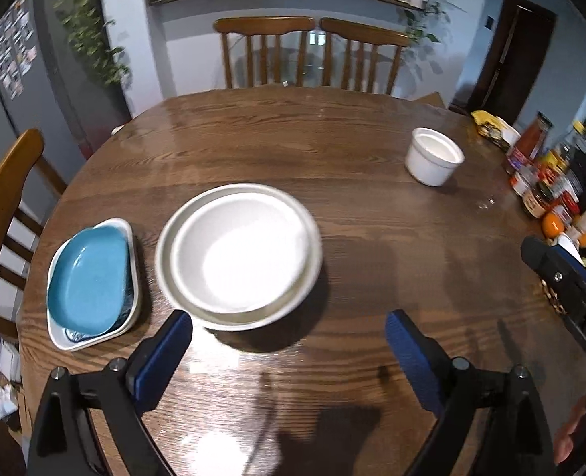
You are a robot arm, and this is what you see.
**Question:** distance camera the spot at pixel (381, 412)
**Answer:** About 17.1 cm.

**Question:** distance camera the spot at pixel (250, 436)
**Answer:** About 15.8 cm.

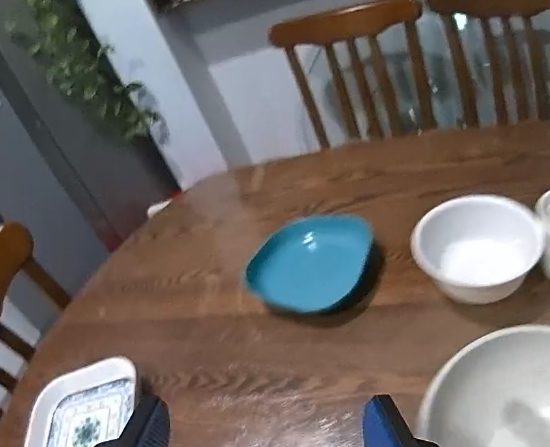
**Question:** distance camera the spot at pixel (183, 439)
**Answer:** About 32.3 cm.

**Question:** distance camera the spot at pixel (82, 197)
**Answer:** About 120.7 cm.

